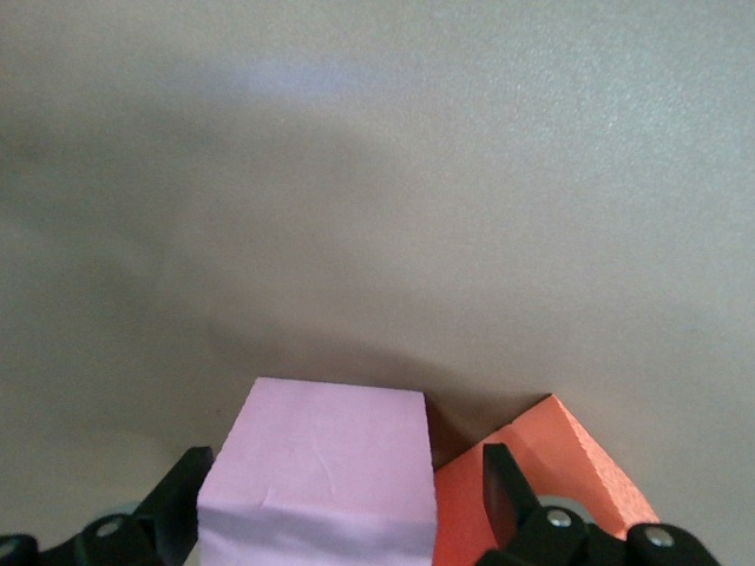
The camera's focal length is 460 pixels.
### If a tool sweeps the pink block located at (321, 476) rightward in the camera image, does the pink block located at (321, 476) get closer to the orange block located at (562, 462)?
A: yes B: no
A

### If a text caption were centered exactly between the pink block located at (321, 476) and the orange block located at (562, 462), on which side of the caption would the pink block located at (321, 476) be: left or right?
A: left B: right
A

